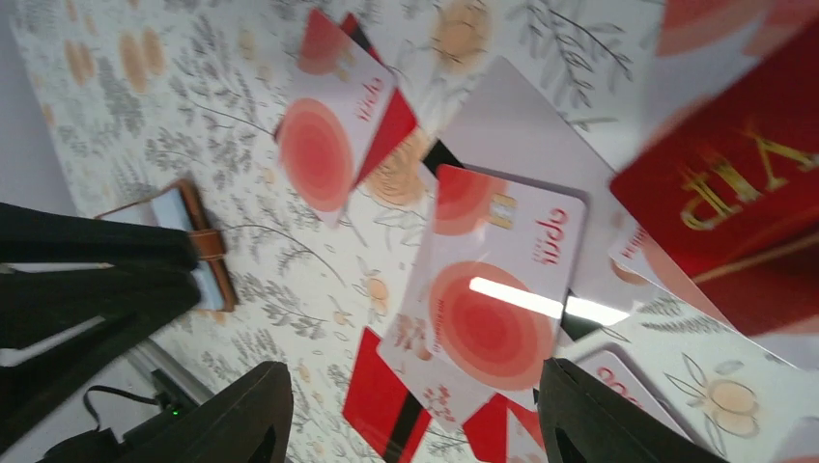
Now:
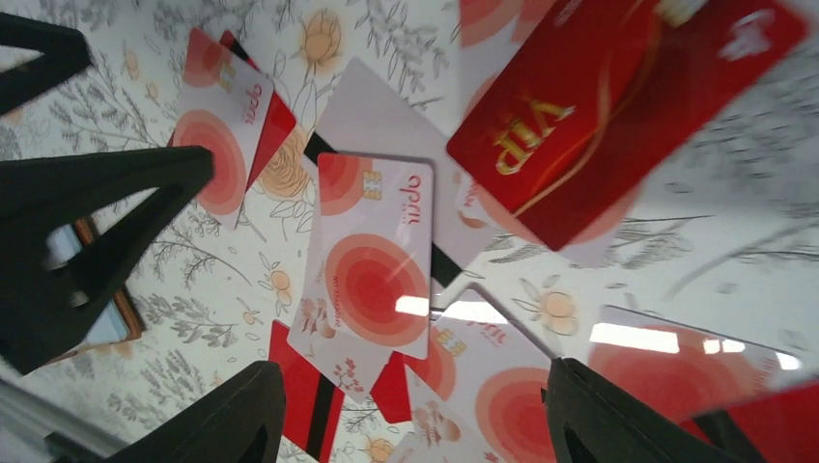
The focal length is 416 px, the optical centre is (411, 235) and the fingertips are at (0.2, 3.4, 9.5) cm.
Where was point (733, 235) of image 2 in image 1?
out of view
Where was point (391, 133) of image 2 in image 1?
[536, 154]
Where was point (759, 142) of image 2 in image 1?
out of view
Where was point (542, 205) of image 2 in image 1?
[742, 277]
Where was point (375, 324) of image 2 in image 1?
[479, 360]
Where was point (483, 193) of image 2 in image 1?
[651, 245]
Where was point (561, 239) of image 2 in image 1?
[762, 323]
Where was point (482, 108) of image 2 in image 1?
[677, 138]
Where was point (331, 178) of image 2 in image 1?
[452, 195]
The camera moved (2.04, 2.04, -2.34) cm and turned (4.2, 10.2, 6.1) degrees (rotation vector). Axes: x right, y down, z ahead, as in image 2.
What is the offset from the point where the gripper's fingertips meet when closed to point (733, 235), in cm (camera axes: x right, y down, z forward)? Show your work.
Same point in image 1: out of view, so can't triangulate
Depth by eye ≈ 11.8 cm
Right of the camera ≈ 9.3 cm
Down from the camera ≈ 0.0 cm
From the fingertips = (right, down, depth) − fingertips = (9.3, 0.0, 11.8) − (0.2, 3.4, 9.5) = (9.1, -3.4, 2.3) cm
Between the fingers? no
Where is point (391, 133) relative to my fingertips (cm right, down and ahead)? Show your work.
Same point in image 1: (536, 154)
Lens distortion: small
With the camera's turn undone = (536, 154) rotated by (-4.2, -10.2, -6.1) degrees = (450, 179)
Shift in x = 450 − 391 = 59 px
Pixels from centre = 450 − 411 = 39 px
Depth = (focal length × move right − pixels from centre × move ahead) / shift = (416 × 2.04 − 39 × (-2.34)) / 59 = (848.64 − (-91.26)) / 59 = 939.9 / 59 = 15.9 cm
Right of the camera = (x − centre x) × depth / focal length = (391 − 411) × 15.9 / 416 = -0.8 cm
Down from the camera = (y − centre y) × depth / focal length = (133 − 235) × 15.9 / 416 = -3.9 cm
From the fingertips = (right, down, depth) − fingertips = (-0.8, -3.9, 15.9) − (0.2, 3.4, 9.5) = (-1.0, -7.3, 6.4) cm
Between the fingers? no
